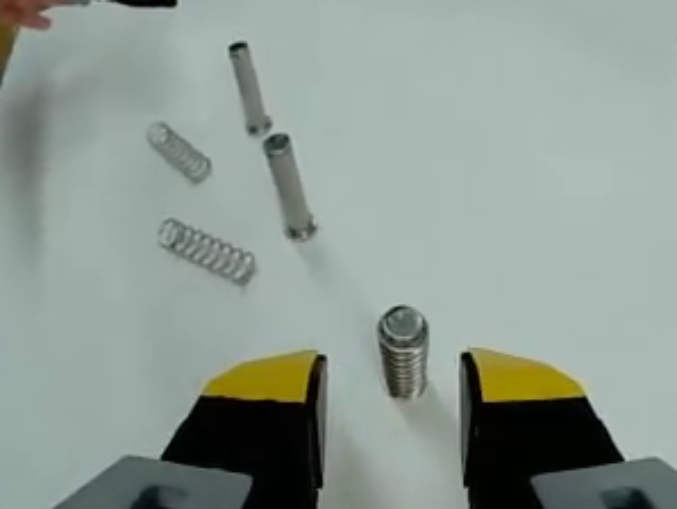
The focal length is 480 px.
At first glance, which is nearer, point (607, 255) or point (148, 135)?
point (607, 255)

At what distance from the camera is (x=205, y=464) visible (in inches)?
2.92

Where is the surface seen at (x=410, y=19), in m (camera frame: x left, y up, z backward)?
(-0.057, 0.187, -0.349)

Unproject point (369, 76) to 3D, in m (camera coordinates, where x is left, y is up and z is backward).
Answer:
(-0.020, 0.119, -0.307)

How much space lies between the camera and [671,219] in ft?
0.69

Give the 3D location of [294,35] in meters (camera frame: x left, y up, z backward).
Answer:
(0.037, 0.171, -0.349)

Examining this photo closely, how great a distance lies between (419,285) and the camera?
21.1 cm

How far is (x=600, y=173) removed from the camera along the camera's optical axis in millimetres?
235

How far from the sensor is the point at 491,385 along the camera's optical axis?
0.09 metres

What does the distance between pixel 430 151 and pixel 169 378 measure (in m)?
0.18

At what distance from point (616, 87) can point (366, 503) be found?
0.29 meters

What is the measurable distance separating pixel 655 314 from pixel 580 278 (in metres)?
0.04

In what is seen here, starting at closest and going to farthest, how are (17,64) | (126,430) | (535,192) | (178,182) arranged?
(126,430) → (535,192) → (178,182) → (17,64)

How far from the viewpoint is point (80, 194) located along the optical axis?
268mm

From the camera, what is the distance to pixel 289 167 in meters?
0.20

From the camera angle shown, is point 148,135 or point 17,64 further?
point 17,64

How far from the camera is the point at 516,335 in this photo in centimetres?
19.1

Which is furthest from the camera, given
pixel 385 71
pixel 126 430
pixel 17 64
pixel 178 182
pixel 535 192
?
pixel 17 64

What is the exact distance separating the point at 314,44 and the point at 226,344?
24.0cm

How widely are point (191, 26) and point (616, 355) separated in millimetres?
406

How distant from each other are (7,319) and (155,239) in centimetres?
10.1

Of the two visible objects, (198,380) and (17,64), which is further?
(17,64)

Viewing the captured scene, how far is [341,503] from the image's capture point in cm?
16.1
